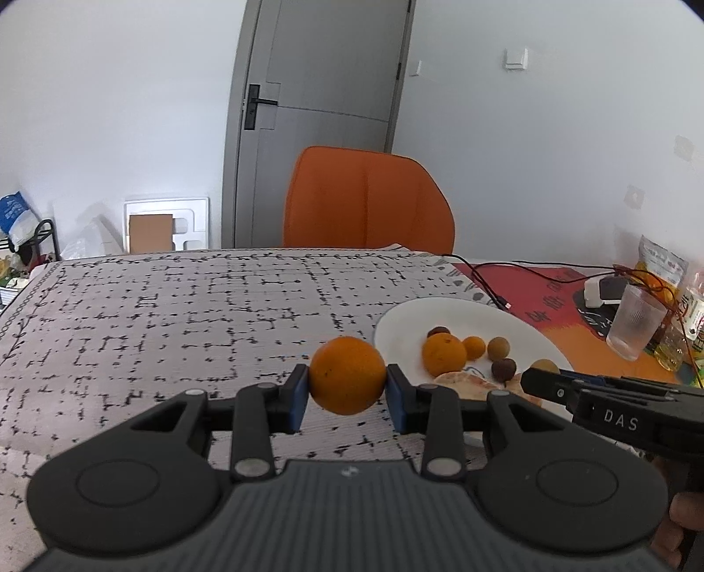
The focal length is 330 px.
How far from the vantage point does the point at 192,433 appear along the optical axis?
7.1cm

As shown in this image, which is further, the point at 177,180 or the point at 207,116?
the point at 177,180

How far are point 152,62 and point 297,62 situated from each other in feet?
2.384

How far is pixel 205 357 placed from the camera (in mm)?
262

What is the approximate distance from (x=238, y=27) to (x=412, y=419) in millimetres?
1748

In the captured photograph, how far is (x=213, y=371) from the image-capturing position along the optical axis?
251 mm

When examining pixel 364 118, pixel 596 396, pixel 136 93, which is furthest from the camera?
pixel 364 118

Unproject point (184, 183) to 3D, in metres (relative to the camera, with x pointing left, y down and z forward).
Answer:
(0.823, -0.553, 1.413)

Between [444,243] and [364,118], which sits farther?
[364,118]

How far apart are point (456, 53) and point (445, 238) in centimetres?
95.5

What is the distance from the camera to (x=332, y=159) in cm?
74.4

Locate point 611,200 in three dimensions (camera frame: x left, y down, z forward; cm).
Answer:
(-67.9, -24.4, 62.2)

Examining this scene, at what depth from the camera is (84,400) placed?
18.5cm

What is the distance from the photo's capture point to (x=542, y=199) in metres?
0.851

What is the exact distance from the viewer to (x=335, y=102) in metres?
1.463

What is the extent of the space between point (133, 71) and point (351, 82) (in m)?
1.121

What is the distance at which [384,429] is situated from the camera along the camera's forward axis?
233 millimetres
